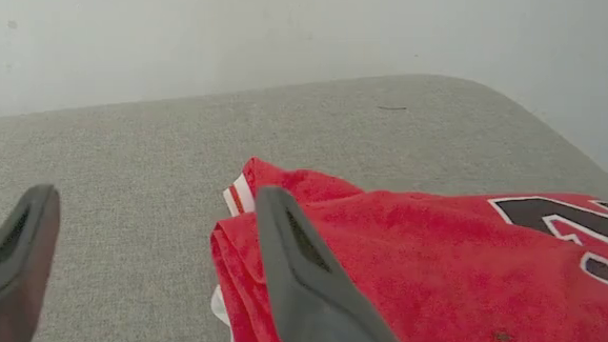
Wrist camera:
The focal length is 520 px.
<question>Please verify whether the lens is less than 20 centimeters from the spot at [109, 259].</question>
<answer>No.</answer>
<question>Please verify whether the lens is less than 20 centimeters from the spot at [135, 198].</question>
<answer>No.</answer>
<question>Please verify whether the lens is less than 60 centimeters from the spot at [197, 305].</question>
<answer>Yes.</answer>
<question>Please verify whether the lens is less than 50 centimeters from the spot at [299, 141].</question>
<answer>Yes.</answer>
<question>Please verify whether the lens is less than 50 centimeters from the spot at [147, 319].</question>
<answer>Yes.</answer>
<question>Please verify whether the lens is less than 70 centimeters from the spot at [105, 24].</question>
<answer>Yes.</answer>
